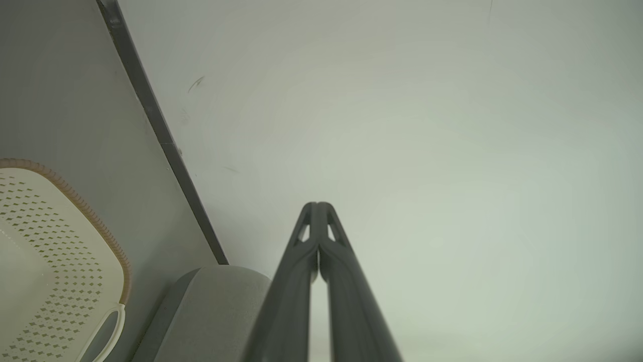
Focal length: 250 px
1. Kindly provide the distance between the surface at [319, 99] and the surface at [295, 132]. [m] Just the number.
0.093
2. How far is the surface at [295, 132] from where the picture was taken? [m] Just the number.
0.569
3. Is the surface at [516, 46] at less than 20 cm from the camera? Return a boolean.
false
